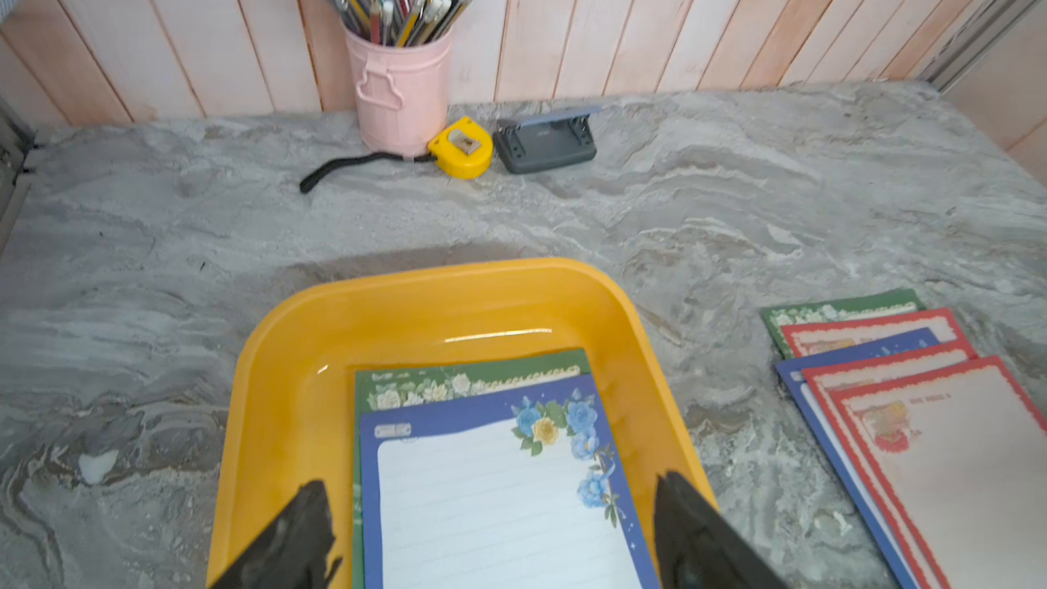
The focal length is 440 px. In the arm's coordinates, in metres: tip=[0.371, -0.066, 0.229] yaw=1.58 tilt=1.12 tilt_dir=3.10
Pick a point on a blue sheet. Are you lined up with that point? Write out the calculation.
Blue sheet: pixel (502, 507)
Going straight down, the gripper lands at: (457, 557)
Error right in the picture ≈ 0.026 m
Error up in the picture ≈ 0.025 m
Picture right, in the arm's axes = (cos(yaw), sin(yaw)) = (cos(1.58), sin(1.58)) = (-0.009, 1.000)
Picture up, in the arm's axes = (-sin(yaw), cos(yaw)) = (-1.000, -0.009)
Move = error right · picture right + error up · picture up = 0.026 · (-0.009, 1.000) + 0.025 · (-1.000, -0.009) = (-0.025, 0.026) m
Target = tip + move = (0.371, -0.066) + (-0.025, 0.026) = (0.346, -0.040) m
Length of the move = √((-0.025)² + 0.026²) = 0.036 m
Lined up (within 0.02 m)? 0.036 ≥ 0.02, so no
